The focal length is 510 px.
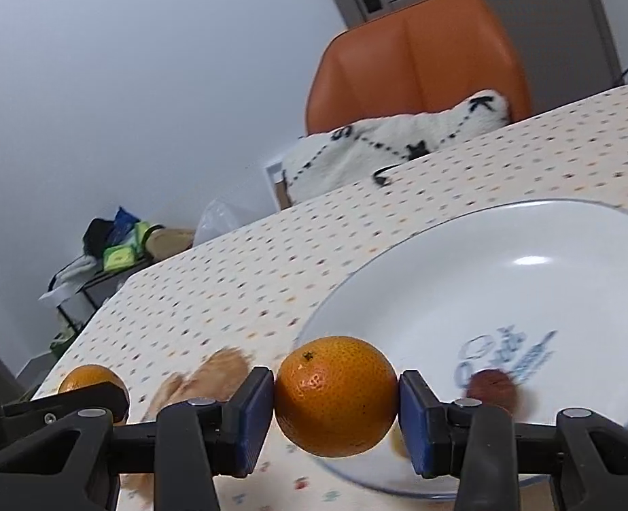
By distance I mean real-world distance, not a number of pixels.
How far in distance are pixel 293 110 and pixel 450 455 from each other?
1758mm

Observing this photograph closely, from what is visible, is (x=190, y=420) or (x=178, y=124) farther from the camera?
(x=178, y=124)

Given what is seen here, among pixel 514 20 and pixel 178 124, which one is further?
pixel 178 124

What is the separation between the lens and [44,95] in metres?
1.837

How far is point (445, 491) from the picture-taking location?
0.512ft

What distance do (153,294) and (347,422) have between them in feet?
1.645

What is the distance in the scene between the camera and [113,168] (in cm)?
195.4

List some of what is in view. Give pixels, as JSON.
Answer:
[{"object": "small dark red fruit", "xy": [491, 390]}]

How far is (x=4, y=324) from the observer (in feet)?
8.147

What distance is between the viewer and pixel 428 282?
30.6 centimetres

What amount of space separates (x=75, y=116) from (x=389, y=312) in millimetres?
1963

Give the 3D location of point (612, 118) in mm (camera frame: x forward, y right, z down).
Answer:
(425, 291, -136)

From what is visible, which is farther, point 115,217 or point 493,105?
point 115,217

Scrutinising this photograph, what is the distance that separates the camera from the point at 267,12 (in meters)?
1.601

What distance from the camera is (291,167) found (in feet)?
3.284

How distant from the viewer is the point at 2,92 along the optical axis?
1844 millimetres

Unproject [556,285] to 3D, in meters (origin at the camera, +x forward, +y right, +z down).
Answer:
(0.256, 0.133, 0.016)

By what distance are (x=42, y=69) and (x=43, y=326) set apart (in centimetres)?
136.0
